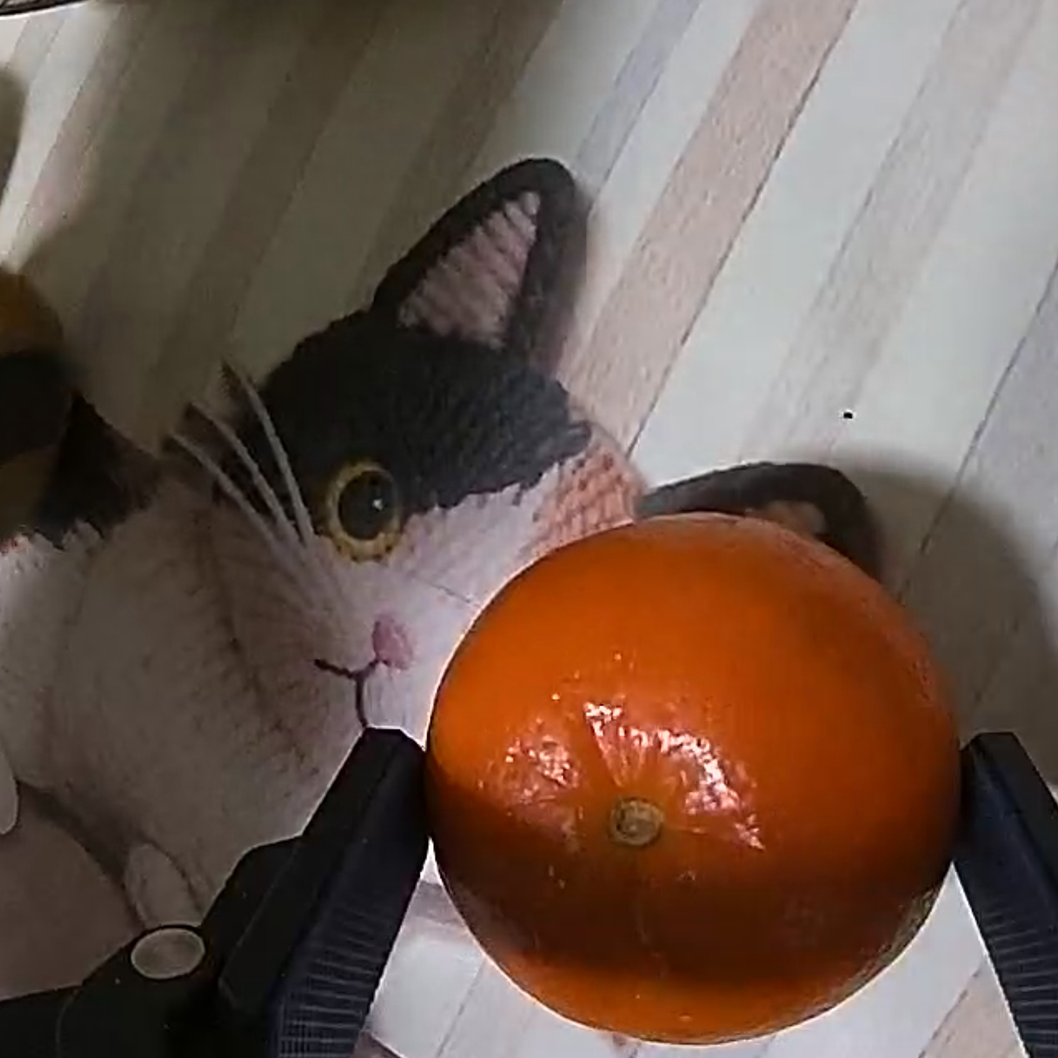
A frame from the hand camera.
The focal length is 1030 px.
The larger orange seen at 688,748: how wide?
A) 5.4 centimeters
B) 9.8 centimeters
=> A
